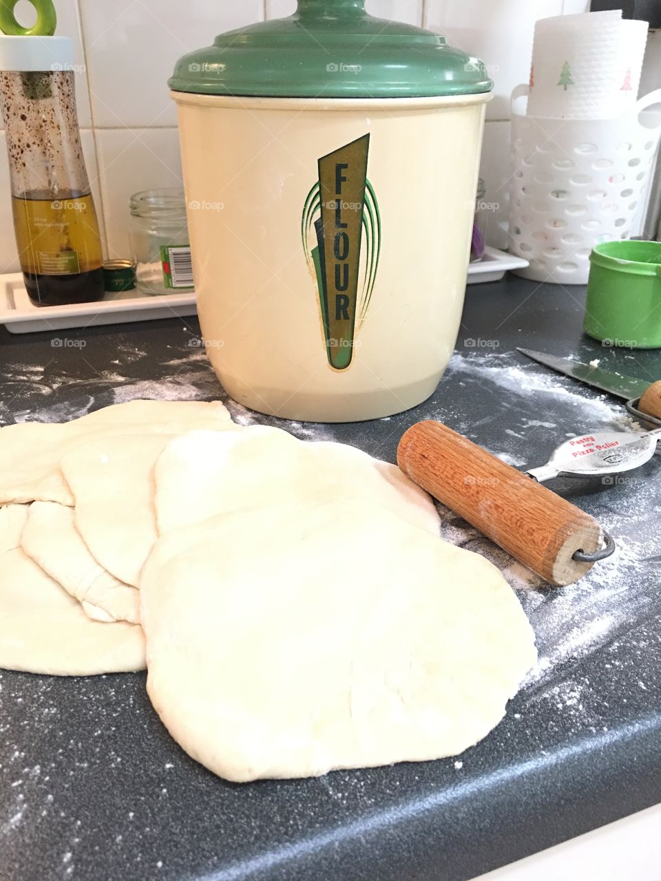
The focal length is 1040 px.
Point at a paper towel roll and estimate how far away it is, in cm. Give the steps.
Pixel: (586, 65)
Edge pixels: (528, 103), (647, 25)
Apparent size = sqrt((647 - 528)^2 + (103 - 25)^2) = 142 px
Actual size: about 10.4 cm
Distance from the camera = focal length * actual size / apparent size = 1040 * 10.4 / 142 = 76.2 cm
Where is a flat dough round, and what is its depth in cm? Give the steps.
Pixel: (326, 641)
Edge pixels: (147, 632), (535, 651)
Apparent size = sqrt((535 - 147)^2 + (651 - 632)^2) = 388 px
Actual size: about 17.6 cm
Distance from the camera = focal length * actual size / apparent size = 1040 * 17.6 / 388 = 47.2 cm
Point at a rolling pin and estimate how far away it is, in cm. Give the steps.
Pixel: (500, 501)
Edge pixels: (403, 436), (591, 565)
Apparent size = sqrt((591 - 403)^2 + (565 - 436)^2) = 228 px
Actual size: about 11.4 cm
Distance from the camera = focal length * actual size / apparent size = 1040 * 11.4 / 228 = 52.0 cm
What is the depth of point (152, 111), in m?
0.78
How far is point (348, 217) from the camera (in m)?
0.57
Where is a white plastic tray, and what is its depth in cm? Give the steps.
Pixel: (494, 266)
Edge pixels: (468, 274), (522, 257)
Apparent size = sqrt((522 - 468)^2 + (274 - 257)^2) = 57 px
Actual size: about 4.6 cm
Distance from the camera = focal length * actual size / apparent size = 1040 * 4.6 / 57 = 83.9 cm
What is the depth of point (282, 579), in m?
0.49
